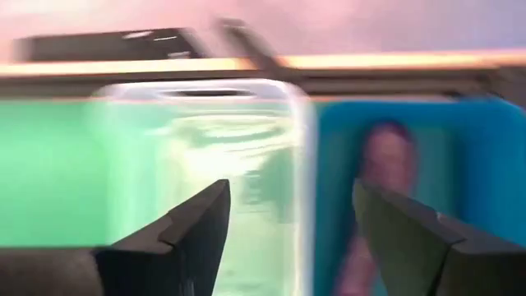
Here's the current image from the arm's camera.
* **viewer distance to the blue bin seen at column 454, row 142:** 0.22 metres
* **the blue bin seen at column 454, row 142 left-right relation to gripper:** right
